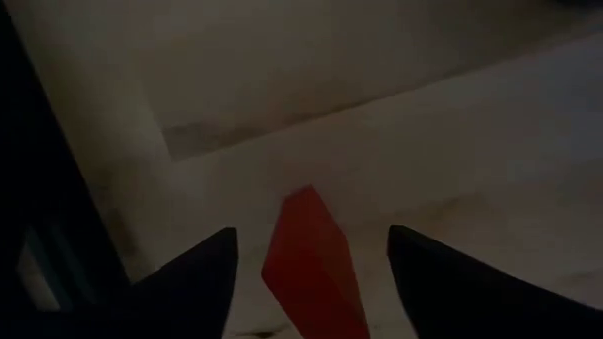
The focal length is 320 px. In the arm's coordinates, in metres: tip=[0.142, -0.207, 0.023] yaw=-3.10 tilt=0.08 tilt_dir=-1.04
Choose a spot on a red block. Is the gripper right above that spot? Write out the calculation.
Red block: at (312, 270)
Going straight down, the gripper lands at: (315, 239)
Offset right in the image ≈ -0.002 m
Offset up in the image ≈ 0.003 m
Image right, in the arm's axes = (cos(yaw), sin(yaw)) = (cos(-3.10), sin(-3.10)) = (-0.999, -0.042)
Image up, in the arm's axes = (-sin(yaw), cos(yaw)) = (0.042, -0.999)
Move = offset right × image right + offset up × image up = -0.002 × (-0.999, -0.042) + 0.003 × (0.042, -0.999) = (0.002, -0.003) m
Target = tip + move = (0.142, -0.207) + (0.002, -0.003) = (0.144, -0.210) m
Distance to move = √(0.002² + (-0.003)²) = 0.004 m
Lined up (within 0.02 m)? 0.004 < 0.02, so yes
